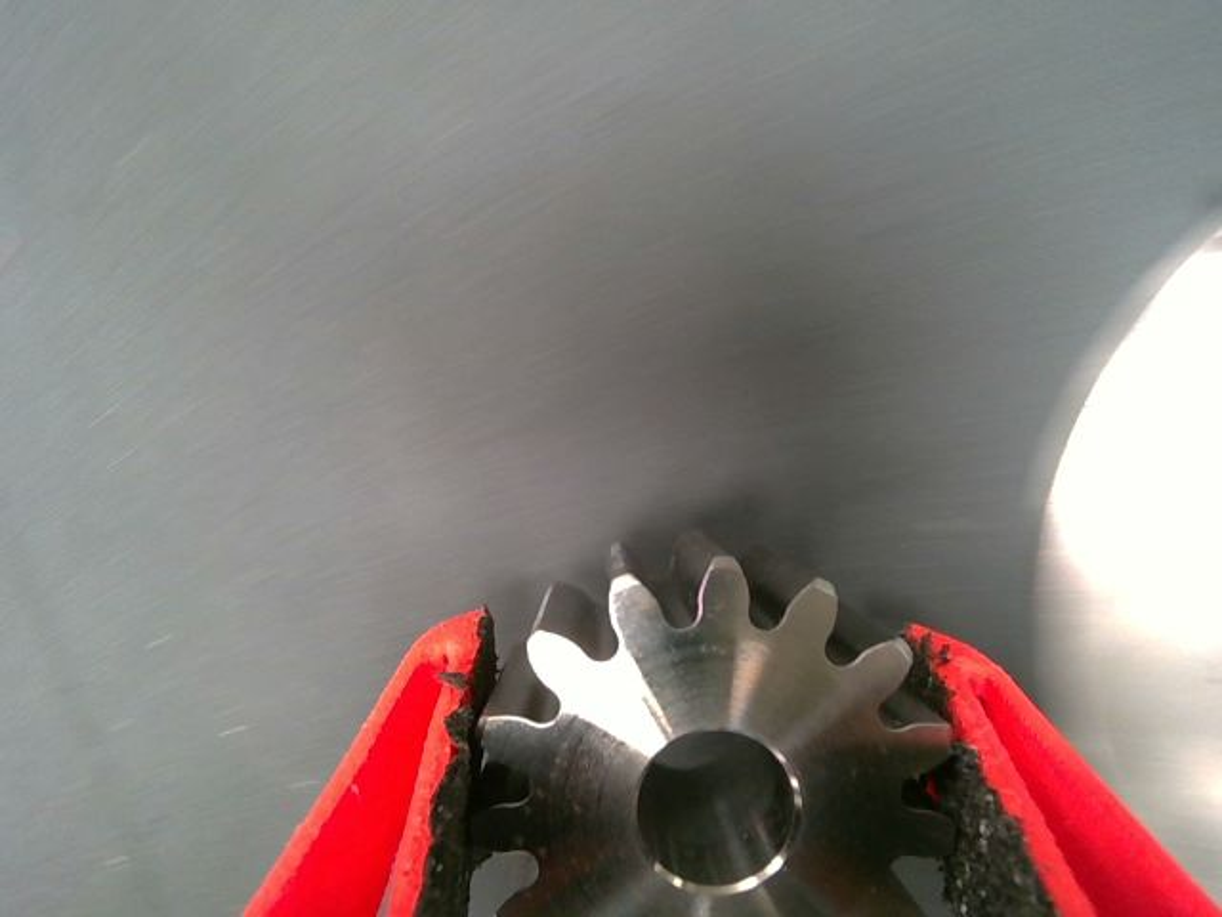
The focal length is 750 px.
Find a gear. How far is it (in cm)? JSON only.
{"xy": [760, 788], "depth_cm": 7.3}
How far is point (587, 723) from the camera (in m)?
0.073
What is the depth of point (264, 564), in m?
0.117
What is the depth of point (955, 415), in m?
0.111
